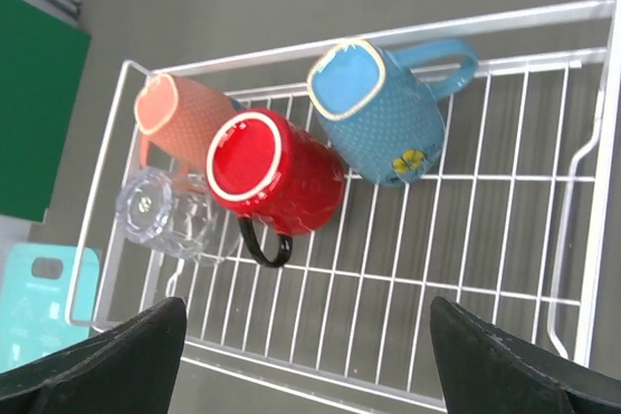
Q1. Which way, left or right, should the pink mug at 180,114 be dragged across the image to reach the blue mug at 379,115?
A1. right

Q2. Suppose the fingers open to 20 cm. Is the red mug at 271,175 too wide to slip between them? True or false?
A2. false

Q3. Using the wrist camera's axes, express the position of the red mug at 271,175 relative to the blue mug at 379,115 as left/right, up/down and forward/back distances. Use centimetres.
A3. left: 7.1 cm, then down: 3.2 cm, then forward: 3.9 cm

